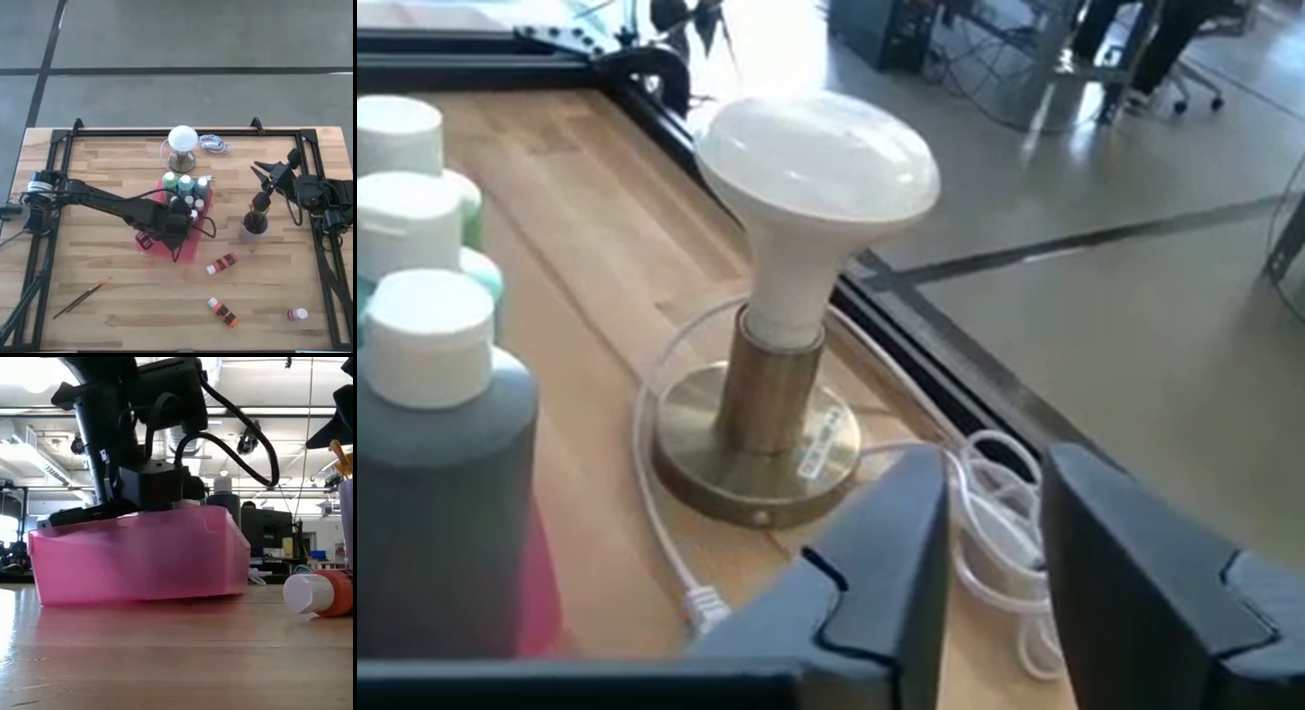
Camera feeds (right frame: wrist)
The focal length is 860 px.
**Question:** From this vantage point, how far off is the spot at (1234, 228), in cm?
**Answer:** The spot at (1234, 228) sits about 309.3 cm away.

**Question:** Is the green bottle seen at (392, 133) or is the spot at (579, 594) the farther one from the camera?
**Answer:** The spot at (579, 594) is farther.

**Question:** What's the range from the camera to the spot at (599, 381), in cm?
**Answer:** 44.8 cm from the camera.

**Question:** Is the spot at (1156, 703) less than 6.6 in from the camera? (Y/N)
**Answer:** Y

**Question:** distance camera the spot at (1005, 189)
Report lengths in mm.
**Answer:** Its depth is about 2937 mm.

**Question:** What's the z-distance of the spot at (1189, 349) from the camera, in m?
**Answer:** It's roughly 2.321 m from the lens.

